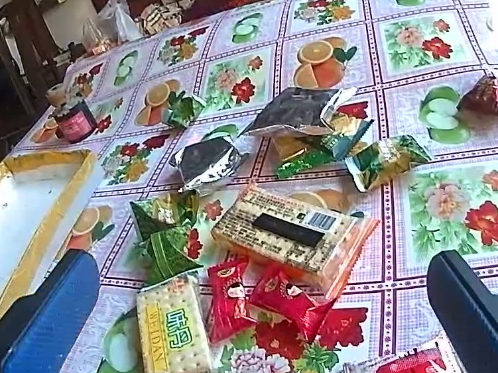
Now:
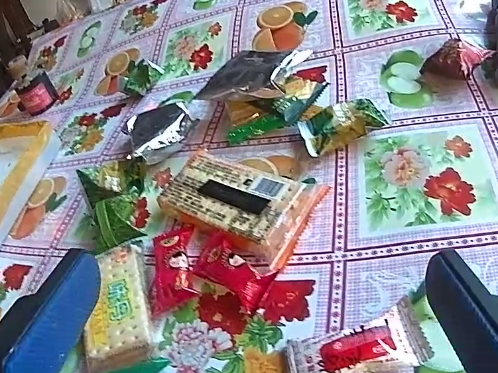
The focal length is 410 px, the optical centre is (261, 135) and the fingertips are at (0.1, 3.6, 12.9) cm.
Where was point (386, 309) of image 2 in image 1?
[435, 333]
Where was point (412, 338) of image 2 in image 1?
[459, 358]
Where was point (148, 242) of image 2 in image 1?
[203, 272]
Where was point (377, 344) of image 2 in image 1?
[429, 364]
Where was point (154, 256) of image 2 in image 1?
[210, 286]
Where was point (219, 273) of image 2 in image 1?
[276, 303]
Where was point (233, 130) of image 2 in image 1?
[281, 165]
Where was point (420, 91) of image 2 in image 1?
[457, 126]
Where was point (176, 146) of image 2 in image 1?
[225, 179]
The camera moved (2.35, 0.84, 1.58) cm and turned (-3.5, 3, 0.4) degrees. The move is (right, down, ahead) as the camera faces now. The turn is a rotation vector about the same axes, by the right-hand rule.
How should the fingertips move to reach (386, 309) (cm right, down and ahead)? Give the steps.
Match in image 1: (435, 333)
Lens distortion: too large to triangulate
Depth by eye ≈ 20.2 cm
Right of the camera ≈ 6.9 cm
Down from the camera ≈ 9.5 cm
Offset = (right, down, depth) − fingertips = (6.9, 9.5, 20.2) − (0.1, 3.6, 12.9) = (6.8, 5.9, 7.3) cm
Between the fingers? no
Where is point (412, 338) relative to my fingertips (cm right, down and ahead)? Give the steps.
Match in image 1: (459, 358)
Lens distortion: too large to triangulate
Depth by eye ≈ 17.4 cm
Right of the camera ≈ 7.4 cm
Down from the camera ≈ 10.0 cm
Offset = (right, down, depth) − fingertips = (7.4, 10.0, 17.4) − (0.1, 3.6, 12.9) = (7.3, 6.4, 4.5) cm
Between the fingers? no
